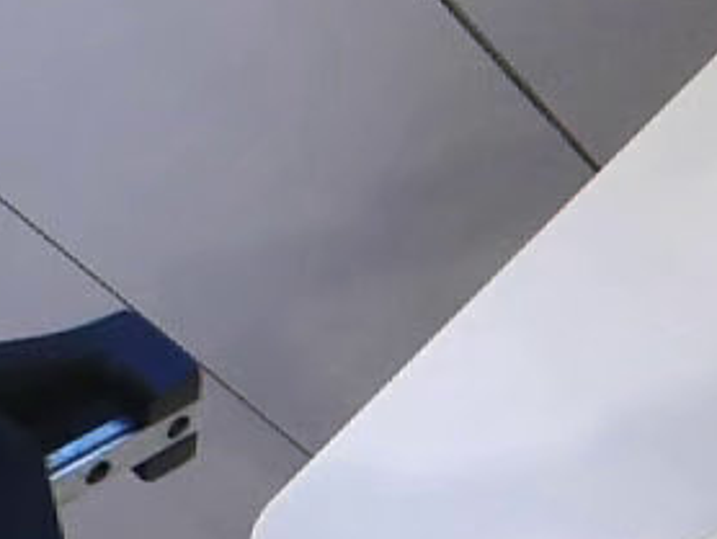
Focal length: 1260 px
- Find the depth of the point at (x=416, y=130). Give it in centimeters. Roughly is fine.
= 136
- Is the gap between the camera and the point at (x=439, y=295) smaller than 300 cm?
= Yes
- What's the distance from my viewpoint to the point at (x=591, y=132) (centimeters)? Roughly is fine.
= 141
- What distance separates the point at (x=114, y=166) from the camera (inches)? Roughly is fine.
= 51
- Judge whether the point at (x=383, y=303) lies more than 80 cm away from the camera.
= Yes
